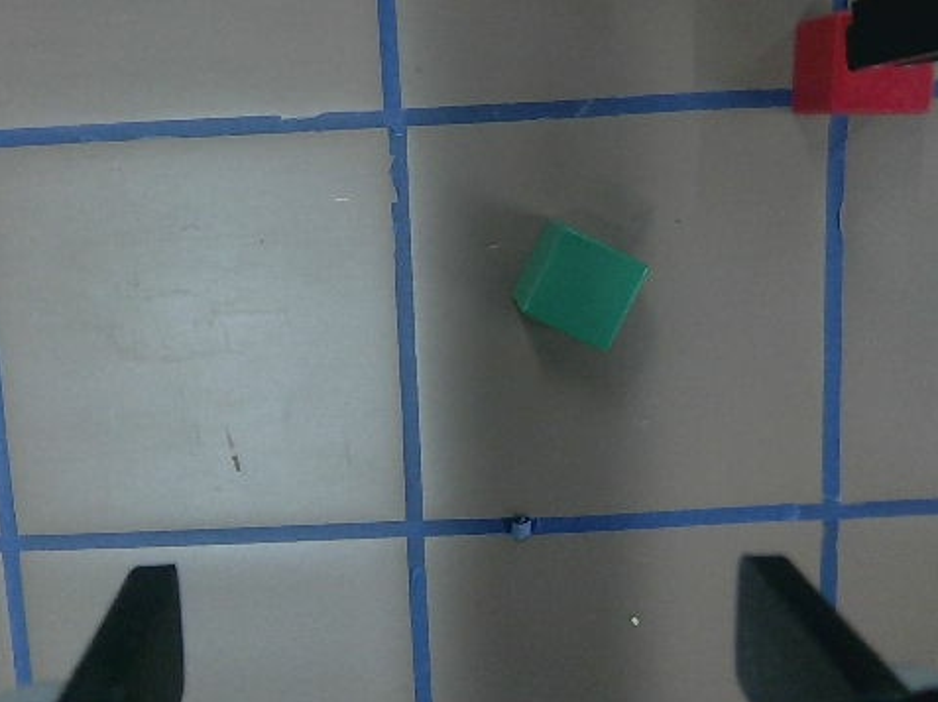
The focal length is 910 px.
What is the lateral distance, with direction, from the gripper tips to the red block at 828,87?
8.1 inches to the right
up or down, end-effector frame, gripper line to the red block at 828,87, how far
4.2 inches up
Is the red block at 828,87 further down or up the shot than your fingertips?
Up
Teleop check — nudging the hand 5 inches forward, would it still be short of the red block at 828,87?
Yes
